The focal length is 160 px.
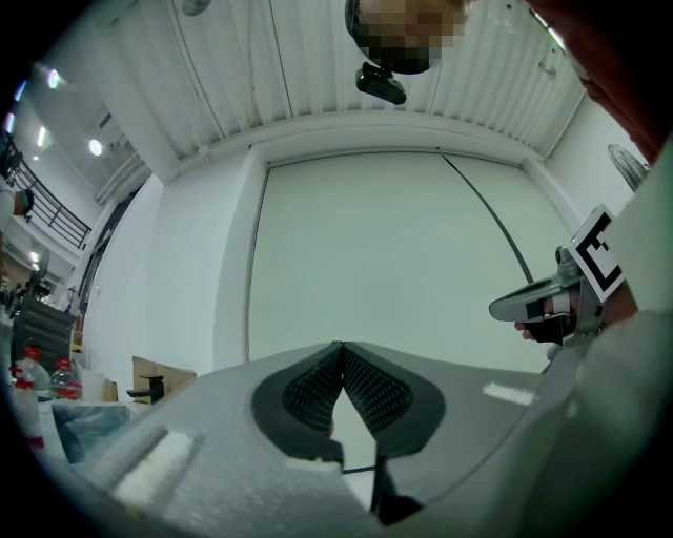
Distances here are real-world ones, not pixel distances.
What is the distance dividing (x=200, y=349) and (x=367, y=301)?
710 mm

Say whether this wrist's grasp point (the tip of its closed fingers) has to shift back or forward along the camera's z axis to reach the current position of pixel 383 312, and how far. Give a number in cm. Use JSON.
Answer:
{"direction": "forward", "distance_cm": 56.0}

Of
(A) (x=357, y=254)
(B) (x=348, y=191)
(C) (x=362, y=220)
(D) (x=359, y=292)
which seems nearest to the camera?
(D) (x=359, y=292)

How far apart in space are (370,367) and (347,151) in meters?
1.59

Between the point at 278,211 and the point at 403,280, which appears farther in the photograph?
the point at 278,211

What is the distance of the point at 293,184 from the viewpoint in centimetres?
109.7

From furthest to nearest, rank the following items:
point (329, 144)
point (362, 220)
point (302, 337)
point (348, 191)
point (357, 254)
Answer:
point (329, 144) > point (348, 191) > point (362, 220) > point (357, 254) > point (302, 337)

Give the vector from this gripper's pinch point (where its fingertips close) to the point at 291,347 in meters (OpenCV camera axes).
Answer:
(-0.209, 0.298, 0.518)

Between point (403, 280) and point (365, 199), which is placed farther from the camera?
point (365, 199)

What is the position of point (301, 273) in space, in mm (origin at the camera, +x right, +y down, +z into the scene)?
(-183, 37, 774)

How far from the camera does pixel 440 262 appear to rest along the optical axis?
0.75m

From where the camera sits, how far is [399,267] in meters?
0.76

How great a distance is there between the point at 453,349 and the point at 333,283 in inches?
25.06

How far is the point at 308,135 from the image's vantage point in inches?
43.92

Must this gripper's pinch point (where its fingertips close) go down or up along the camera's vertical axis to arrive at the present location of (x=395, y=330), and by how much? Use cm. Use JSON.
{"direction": "down", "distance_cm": 22.3}

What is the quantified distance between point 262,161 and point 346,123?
81.0 centimetres

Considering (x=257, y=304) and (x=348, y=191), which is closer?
(x=257, y=304)

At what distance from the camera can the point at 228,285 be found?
0.61 m

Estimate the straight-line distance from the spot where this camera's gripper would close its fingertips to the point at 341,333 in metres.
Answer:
0.58

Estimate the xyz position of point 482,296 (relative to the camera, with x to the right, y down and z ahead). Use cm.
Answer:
(75.0, 16.0, 65.2)

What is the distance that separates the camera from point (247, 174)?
89.3cm

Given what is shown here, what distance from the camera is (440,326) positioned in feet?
2.04

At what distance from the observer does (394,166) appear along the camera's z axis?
1136 millimetres

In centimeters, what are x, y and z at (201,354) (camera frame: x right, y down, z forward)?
(-50.2, 32.5, 42.9)

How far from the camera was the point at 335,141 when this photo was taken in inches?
46.84

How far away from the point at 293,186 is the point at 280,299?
0.84 meters

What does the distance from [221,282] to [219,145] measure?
1.46m
